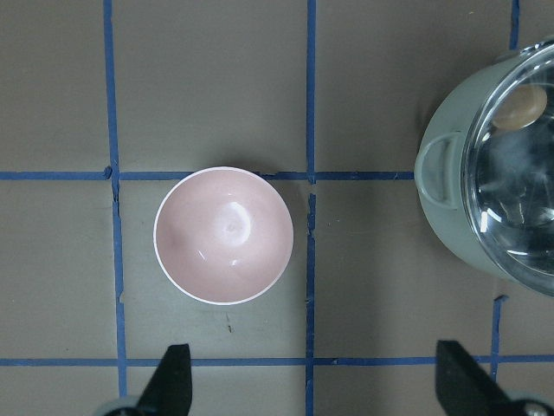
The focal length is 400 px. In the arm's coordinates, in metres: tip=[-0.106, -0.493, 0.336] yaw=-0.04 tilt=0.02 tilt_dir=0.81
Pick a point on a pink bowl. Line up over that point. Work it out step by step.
Pink bowl: at (223, 224)
Where the gripper would land: (288, 238)
Gap right in the picture ≈ -0.076 m
Gap up in the picture ≈ 0.009 m
Picture right, in the arm's axes = (cos(yaw), sin(yaw)) = (cos(-0.04), sin(-0.04)) = (0.999, -0.040)
Picture up, in the arm's axes = (-sin(yaw), cos(yaw)) = (0.040, 0.999)
Move = gap right × picture right + gap up × picture up = -0.076 × (0.999, -0.040) + 0.009 × (0.040, 0.999) = (-0.076, 0.012) m
New position = tip + move = (-0.106, -0.493) + (-0.076, 0.012) = (-0.182, -0.481) m
Distance to move = √((-0.076)² + 0.012²) = 0.077 m
Lined up to begin with (within 0.02 m)? 0.077 ≥ 0.02, so no
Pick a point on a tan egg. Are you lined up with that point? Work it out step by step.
Tan egg: at (524, 106)
Where the gripper would land: (288, 238)
Gap right in the picture ≈ 0.245 m
Gap up in the picture ≈ 0.139 m
Picture right, in the arm's axes = (cos(yaw), sin(yaw)) = (cos(-0.04), sin(-0.04)) = (0.999, -0.040)
Picture up, in the arm's axes = (-sin(yaw), cos(yaw)) = (0.040, 0.999)
Move = gap right × picture right + gap up × picture up = 0.245 × (0.999, -0.040) + 0.139 × (0.040, 0.999) = (0.250, 0.129) m
New position = tip + move = (-0.106, -0.493) + (0.250, 0.129) = (0.144, -0.364) m
Distance to move = √(0.250² + 0.129²) = 0.281 m
Lined up (within 0.02 m)? 0.281 ≥ 0.02, so no
